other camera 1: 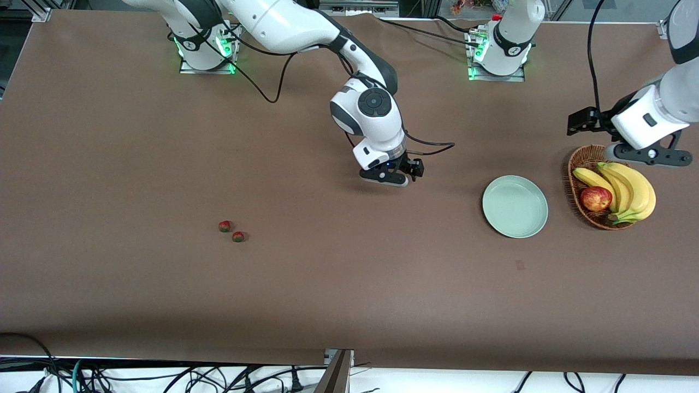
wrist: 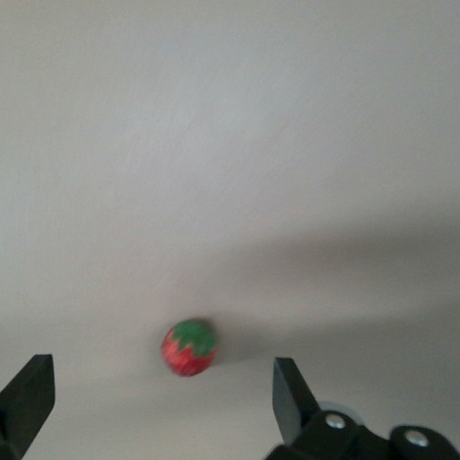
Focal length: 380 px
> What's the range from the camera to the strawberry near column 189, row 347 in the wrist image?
Its depth is about 221 millimeters.
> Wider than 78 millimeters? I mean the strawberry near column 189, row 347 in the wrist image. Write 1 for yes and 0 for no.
0
